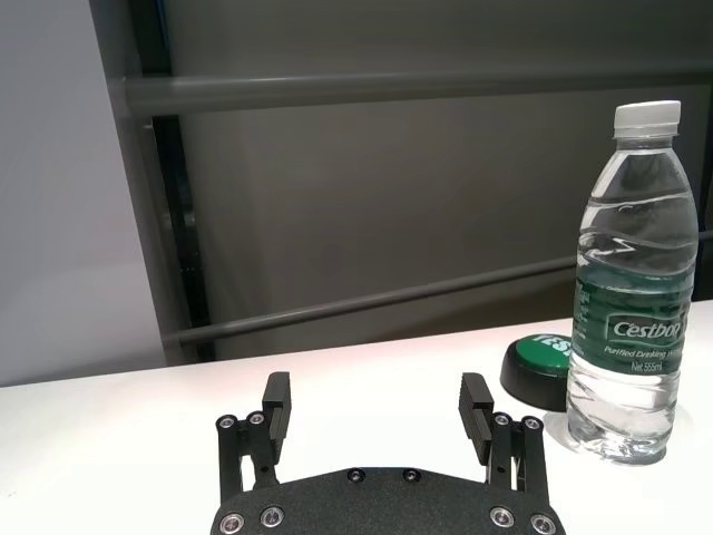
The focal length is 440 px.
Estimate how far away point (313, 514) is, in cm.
9.3
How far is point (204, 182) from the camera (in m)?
0.807
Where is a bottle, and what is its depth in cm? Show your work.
Location: (631, 336)
Endpoints: (620, 461), (648, 103)
Size in the image = sqrt((648 - 620)^2 + (461 - 103)^2) = 359 px
True size ≈ 21.6 cm
Depth = focal length * true size / size in the image = 440 * 21.6 / 359 = 26.5 cm
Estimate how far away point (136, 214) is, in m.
0.462
